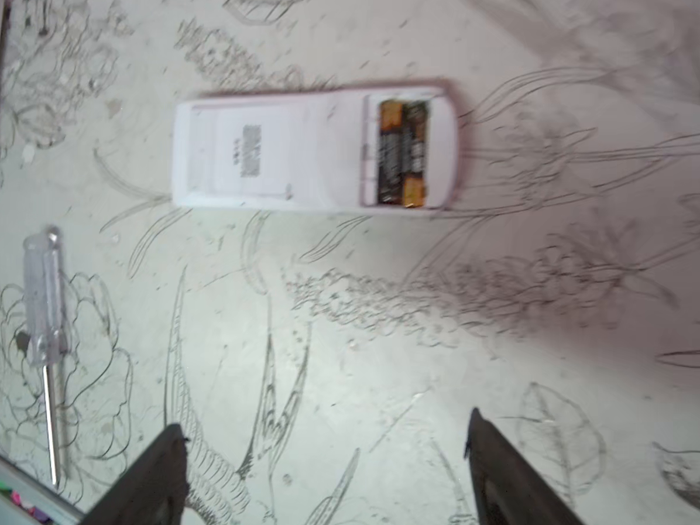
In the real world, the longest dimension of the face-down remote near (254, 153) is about 0.14 m.
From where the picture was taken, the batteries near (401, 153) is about 0.18 m away.
